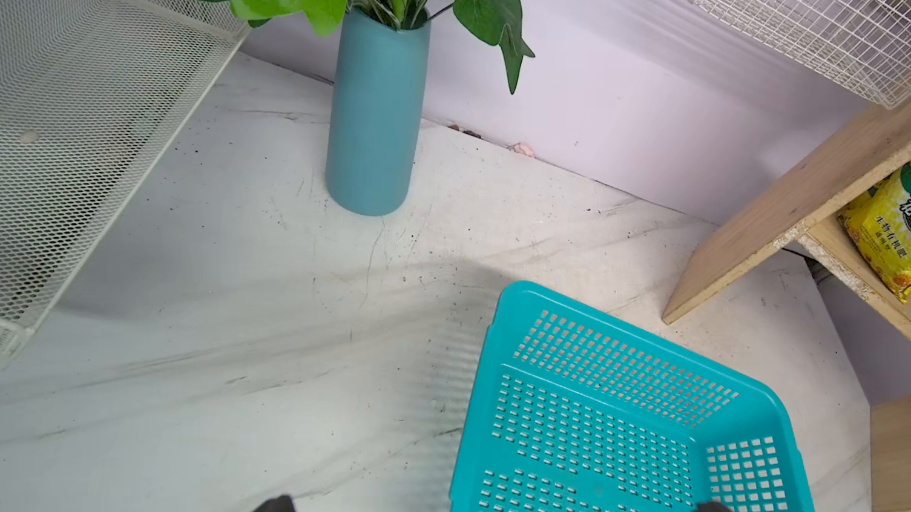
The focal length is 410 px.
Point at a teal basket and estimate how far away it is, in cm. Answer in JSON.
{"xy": [614, 429], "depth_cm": 48.0}
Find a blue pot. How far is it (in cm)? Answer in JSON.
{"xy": [381, 77], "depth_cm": 35.8}
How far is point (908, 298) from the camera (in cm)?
45.4
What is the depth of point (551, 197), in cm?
64.9
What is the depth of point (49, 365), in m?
0.319
